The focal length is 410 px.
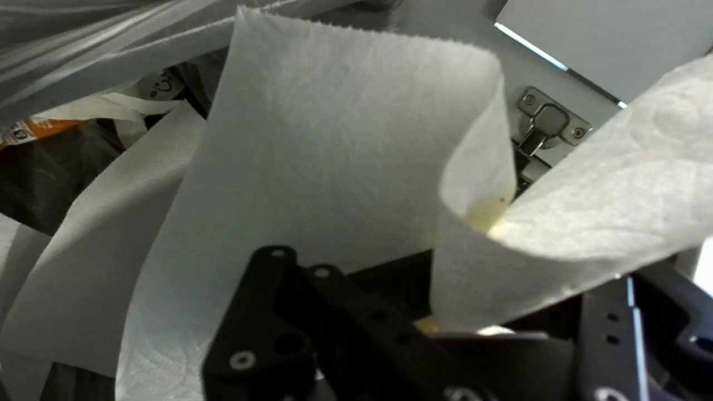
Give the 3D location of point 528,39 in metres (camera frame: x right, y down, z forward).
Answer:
(0.128, -0.122, 0.308)

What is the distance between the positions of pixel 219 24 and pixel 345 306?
0.165 m

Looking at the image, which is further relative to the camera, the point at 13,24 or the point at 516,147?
the point at 516,147

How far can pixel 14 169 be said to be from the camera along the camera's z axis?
39.2 centimetres

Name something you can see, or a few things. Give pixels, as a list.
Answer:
- towel (333, 145)

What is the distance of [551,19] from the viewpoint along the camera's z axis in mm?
297

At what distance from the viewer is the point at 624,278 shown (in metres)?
0.113

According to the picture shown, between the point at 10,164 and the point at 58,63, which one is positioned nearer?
the point at 58,63

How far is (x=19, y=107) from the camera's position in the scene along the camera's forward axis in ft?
0.516

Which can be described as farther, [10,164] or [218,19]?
[10,164]

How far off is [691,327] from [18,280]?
47.8 centimetres

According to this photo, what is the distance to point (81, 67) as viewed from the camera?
0.543ft

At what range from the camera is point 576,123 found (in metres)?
0.311

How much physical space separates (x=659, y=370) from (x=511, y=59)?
27.4 cm

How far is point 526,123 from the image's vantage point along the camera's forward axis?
328mm

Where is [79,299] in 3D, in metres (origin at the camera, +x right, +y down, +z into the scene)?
(-0.253, 0.089, 0.371)

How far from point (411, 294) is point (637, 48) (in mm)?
274

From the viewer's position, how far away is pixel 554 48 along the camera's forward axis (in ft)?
0.989
